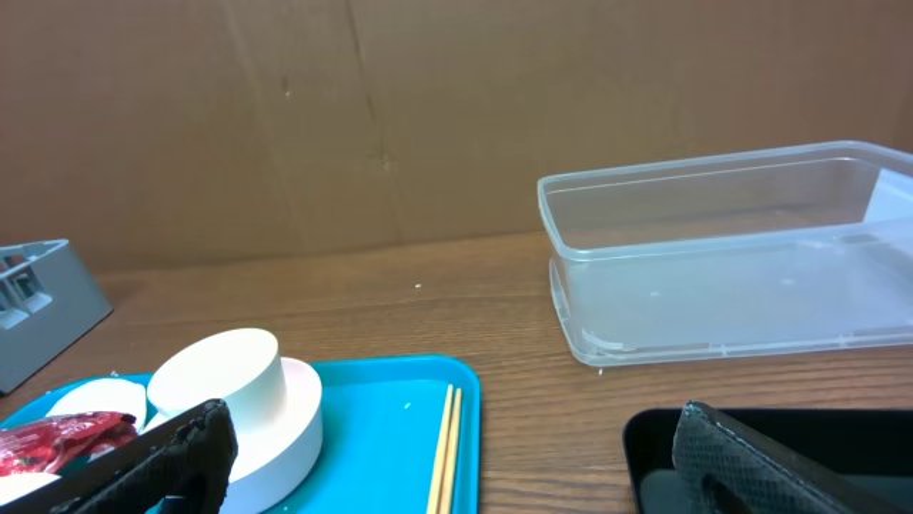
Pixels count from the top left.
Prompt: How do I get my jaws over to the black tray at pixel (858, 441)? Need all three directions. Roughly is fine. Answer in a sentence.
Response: The fingertips will meet the black tray at pixel (858, 441) after a gripper-frame move of 218 millimeters right, 123 millimeters down and 113 millimeters forward.

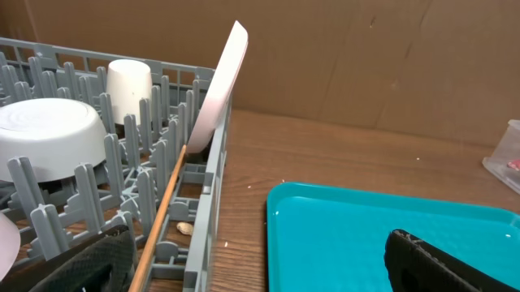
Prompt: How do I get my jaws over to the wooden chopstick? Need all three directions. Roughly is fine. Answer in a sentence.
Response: The fingertips will meet the wooden chopstick after a gripper-frame move of 90 millimeters left, 100 millimeters down and 73 millimeters forward.

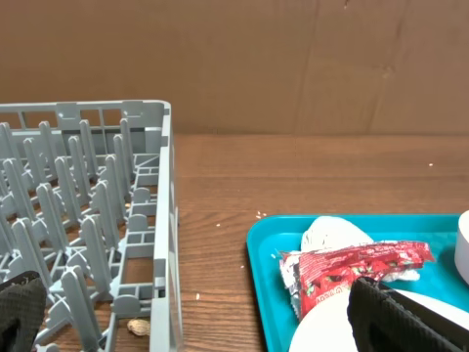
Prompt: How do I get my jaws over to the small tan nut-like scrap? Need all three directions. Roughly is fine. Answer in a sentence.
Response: The fingertips will meet the small tan nut-like scrap after a gripper-frame move of 48 millimeters left, 143 millimeters down and 103 millimeters forward.

